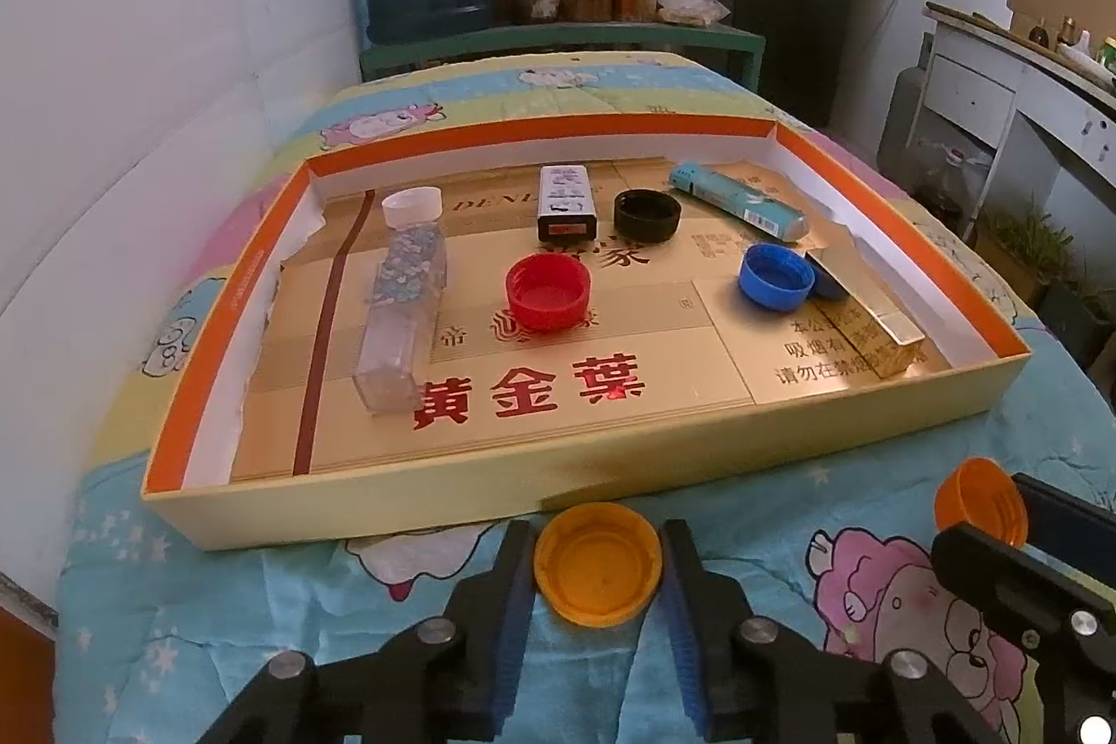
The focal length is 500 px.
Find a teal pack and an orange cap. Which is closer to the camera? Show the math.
Teal pack: pixel (737, 210), depth ≈ 23.0 cm
Orange cap: pixel (598, 566), depth ≈ 12.0 cm
Compare the depths: 12.0 < 23.0
Answer: orange cap
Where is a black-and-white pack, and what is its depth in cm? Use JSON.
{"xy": [567, 204], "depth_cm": 20.8}
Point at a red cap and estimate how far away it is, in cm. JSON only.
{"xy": [549, 292], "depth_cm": 18.4}
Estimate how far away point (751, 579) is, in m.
0.122
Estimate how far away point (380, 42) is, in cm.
70.9
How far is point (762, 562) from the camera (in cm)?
12.5
